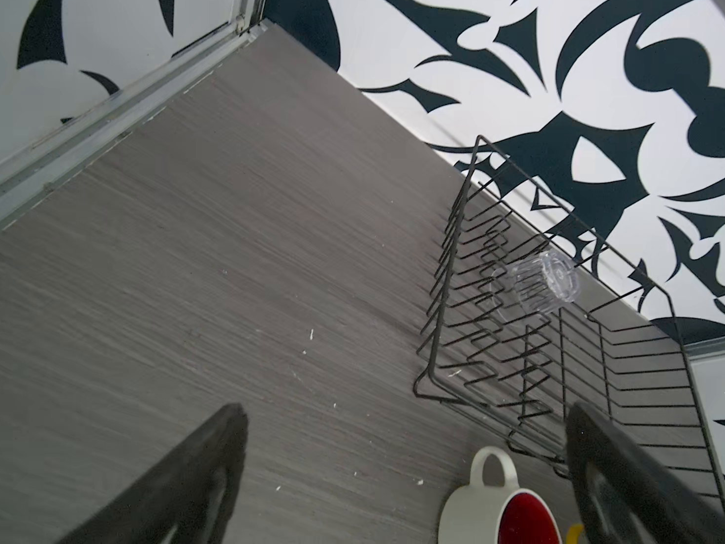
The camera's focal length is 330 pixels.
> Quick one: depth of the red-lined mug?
That's 28.6 cm.
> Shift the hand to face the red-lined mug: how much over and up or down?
Translate 6.7 cm to the right and 24.9 cm down.
